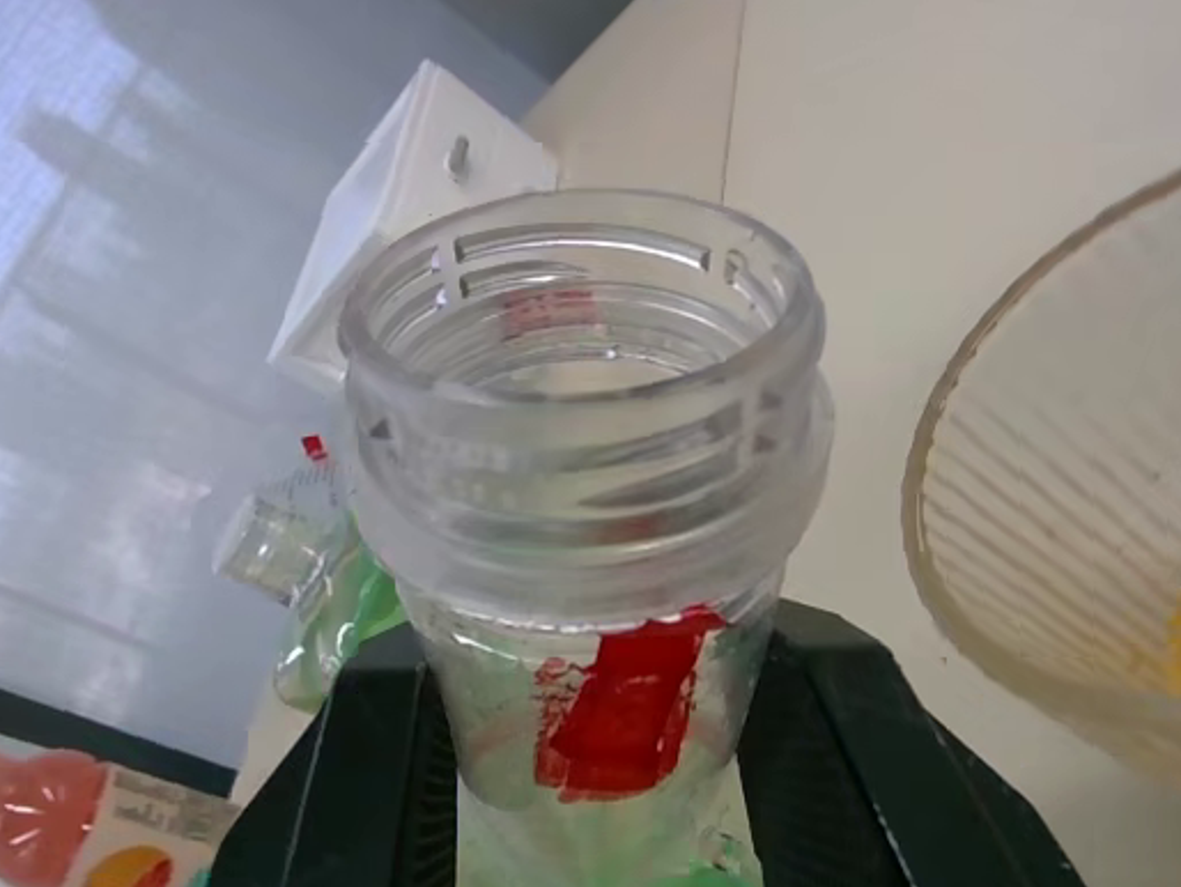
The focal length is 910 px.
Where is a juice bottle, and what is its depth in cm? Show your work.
Location: (63, 823)
Opposite edges: (13, 885), (58, 750)
Span in the image = sqrt((58 - 13)^2 + (885 - 750)^2) = 142 px
True span ≈ 5.8 cm
Distance from the camera = focal length * true span / span in the image = 910 * 5.8 / 142 = 37.2 cm
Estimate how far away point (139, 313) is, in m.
0.76
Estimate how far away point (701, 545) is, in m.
0.06
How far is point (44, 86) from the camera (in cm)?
76.5
